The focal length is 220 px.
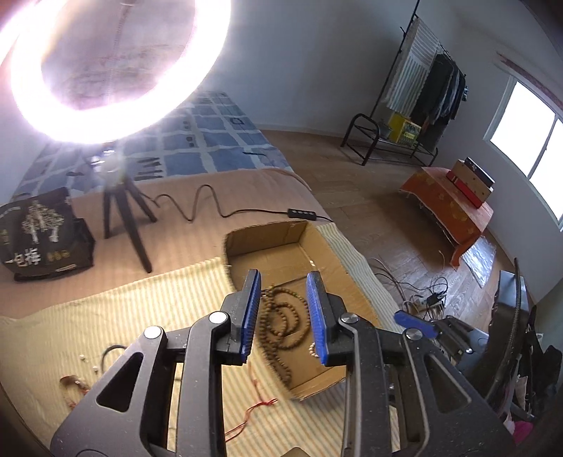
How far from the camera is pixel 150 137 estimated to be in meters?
0.622

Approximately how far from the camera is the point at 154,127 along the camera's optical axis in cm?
68.5

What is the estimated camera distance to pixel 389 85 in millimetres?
1391

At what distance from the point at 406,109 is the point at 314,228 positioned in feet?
6.435

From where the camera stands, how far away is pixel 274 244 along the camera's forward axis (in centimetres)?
40.1

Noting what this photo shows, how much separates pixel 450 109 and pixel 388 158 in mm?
957

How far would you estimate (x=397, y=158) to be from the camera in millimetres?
2205

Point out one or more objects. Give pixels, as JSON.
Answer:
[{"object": "red cord", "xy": [260, 403]}]

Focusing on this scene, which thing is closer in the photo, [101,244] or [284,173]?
[101,244]

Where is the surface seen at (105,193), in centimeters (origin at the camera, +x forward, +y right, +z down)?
(25.1, -27.3, -4.3)

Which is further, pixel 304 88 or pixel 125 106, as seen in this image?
pixel 304 88

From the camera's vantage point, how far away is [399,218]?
4.202ft

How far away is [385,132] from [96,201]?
2.086m

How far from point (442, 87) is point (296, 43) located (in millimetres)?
1397

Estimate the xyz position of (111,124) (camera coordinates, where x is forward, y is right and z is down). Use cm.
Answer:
(17.4, -19.7, -11.2)

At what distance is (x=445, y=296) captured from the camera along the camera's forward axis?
810mm

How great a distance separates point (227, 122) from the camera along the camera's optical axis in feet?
2.821

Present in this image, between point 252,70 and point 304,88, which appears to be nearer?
point 252,70
